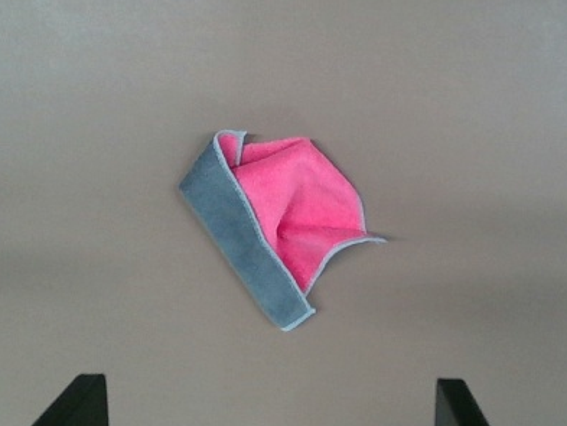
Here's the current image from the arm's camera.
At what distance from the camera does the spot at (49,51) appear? 0.54m
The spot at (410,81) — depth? 0.54m
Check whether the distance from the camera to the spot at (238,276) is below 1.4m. yes
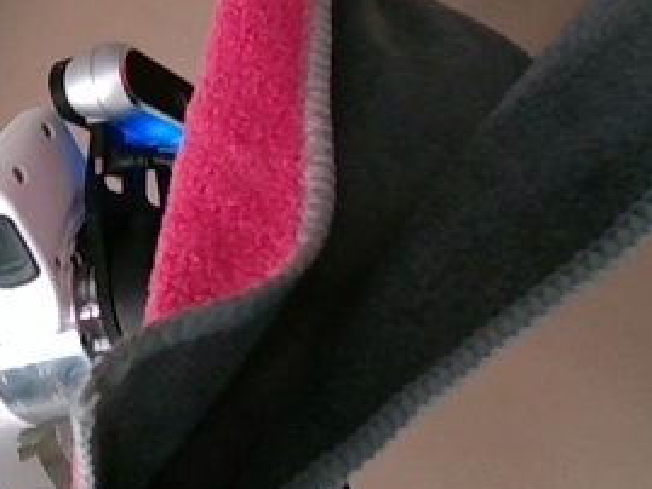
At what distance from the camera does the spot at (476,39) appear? 0.24m
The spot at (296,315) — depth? 0.18m
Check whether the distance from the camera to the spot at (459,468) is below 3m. yes
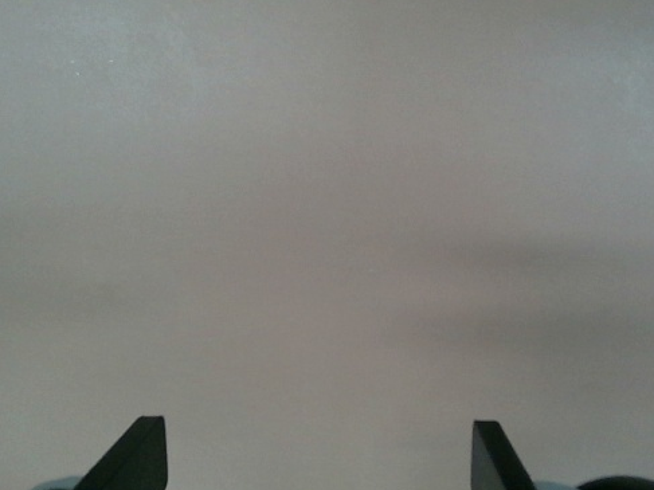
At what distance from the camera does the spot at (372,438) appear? 0.65m
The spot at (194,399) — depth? 0.64m
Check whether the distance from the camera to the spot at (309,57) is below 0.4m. no
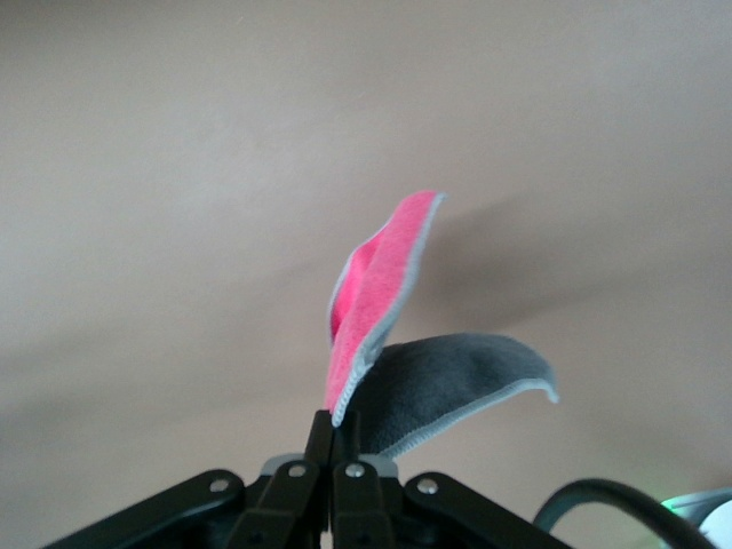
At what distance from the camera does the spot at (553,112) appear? 0.53m
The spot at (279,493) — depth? 0.11m
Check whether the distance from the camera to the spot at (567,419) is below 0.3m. no
